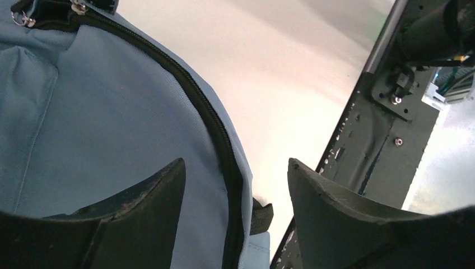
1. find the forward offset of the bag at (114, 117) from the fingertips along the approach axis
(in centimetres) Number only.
6.2
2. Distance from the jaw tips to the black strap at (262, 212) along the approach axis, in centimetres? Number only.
2.4
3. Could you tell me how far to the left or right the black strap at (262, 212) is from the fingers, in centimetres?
right 2.9
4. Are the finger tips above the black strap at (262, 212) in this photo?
yes
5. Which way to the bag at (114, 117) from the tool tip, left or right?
left
